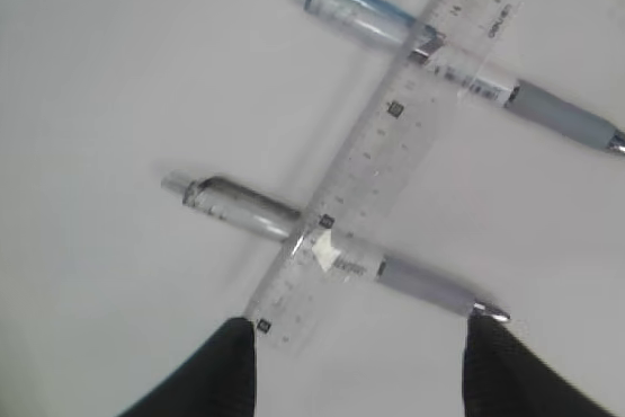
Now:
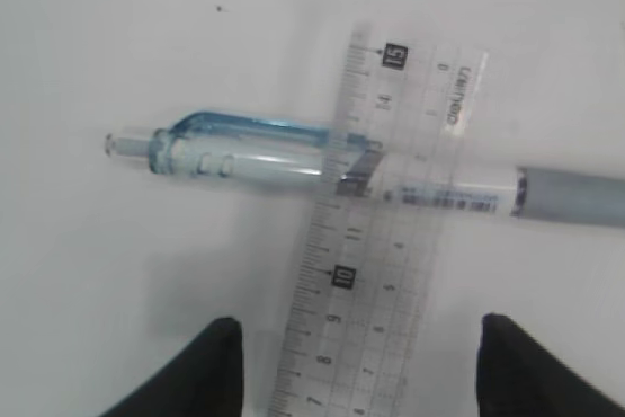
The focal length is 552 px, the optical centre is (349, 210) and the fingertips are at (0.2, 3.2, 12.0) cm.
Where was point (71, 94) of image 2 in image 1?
out of view
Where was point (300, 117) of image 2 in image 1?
[402, 4]
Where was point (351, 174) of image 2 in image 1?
[421, 49]
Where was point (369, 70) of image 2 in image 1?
out of view
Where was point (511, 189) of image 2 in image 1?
[509, 91]
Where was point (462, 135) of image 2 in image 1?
[493, 46]
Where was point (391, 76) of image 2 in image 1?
out of view
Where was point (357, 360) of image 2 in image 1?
[386, 161]
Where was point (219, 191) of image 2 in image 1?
[336, 35]
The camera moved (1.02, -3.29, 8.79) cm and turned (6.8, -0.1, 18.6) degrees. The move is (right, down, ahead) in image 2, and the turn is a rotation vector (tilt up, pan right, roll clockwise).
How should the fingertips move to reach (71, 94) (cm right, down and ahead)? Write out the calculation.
In image 1: out of view, so can't triangulate
Estimated depth ≈ 13.2 cm
Right of the camera = (x − centre x) × depth / focal length = (71 − 349) × 13.2 / 552 = -6.6 cm
Down from the camera = (y − centre y) × depth / focal length = (94 − 210) × 13.2 / 552 = -2.8 cm
Offset = (right, down, depth) − fingertips = (-6.6, -2.8, 13.2) − (0.2, 3.2, 12.0) = (-6.8, -6.0, 1.2) cm
Between the fingers? no
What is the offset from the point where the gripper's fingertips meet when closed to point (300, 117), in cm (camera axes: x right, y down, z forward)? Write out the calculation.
In image 1: (402, 4)
Lens distortion: small
Corrected for the turn = (402, 4) rotated by (-6.8, 0.1, -18.6) degrees = (345, 69)
Shift in y = 69 − 117 = -48 px
Pixels from centre = 69 − 210 = -141 px
Depth = (focal length × move down − pixels from centre × move ahead) / shift = (552 × (-3.29) − (-141) × 8.79) / (-48) = (-1816.08 − (-1239.39)) / (-48) = -576.69 / (-48) = 12.0 cm
Right of the camera = (x − centre x) × depth / focal length = (300 − 349) × 12.0 / 552 = -1.1 cm
Down from the camera = (y − centre y) × depth / focal length = (117 − 210) × 12.0 / 552 = -2.0 cm
Offset = (right, down, depth) − fingertips = (-1.1, -2.0, 12.0) − (0.2, 3.2, 12.0) = (-1.3, -5.2, 0.0) cm
Between the fingers? no
